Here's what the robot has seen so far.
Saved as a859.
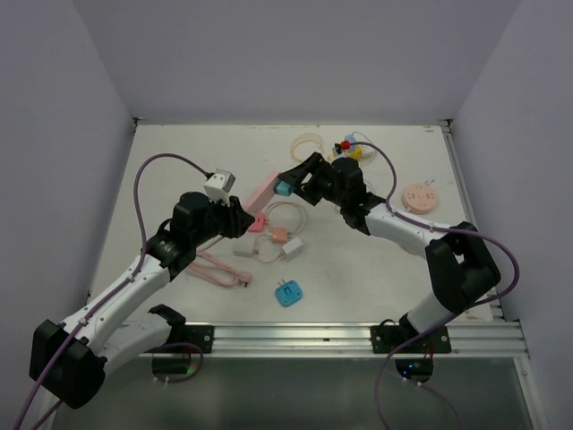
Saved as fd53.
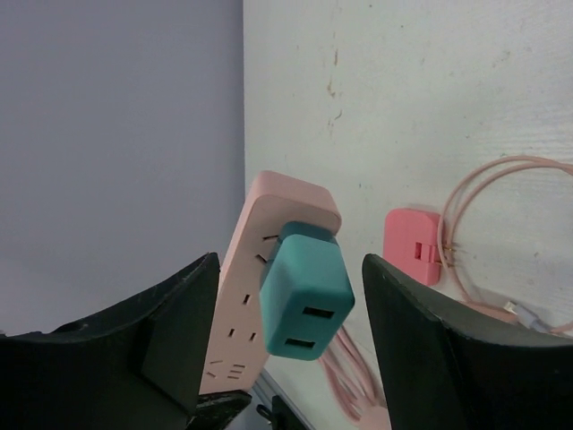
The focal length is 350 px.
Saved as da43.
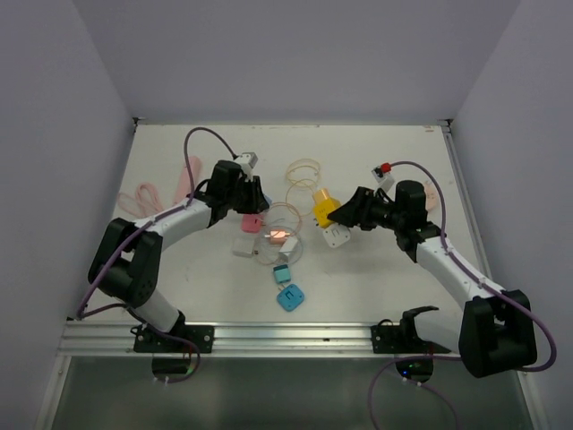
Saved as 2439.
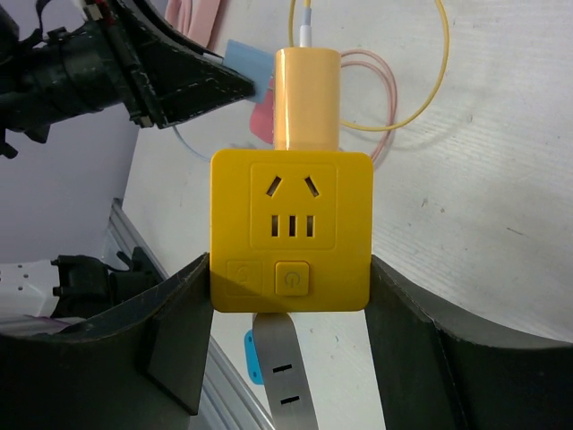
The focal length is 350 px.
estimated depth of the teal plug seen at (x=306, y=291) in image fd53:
12 cm
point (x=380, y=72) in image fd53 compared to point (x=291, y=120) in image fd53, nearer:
Point (x=380, y=72) in image fd53
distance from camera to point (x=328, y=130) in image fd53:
43 cm
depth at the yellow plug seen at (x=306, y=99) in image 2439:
13 cm
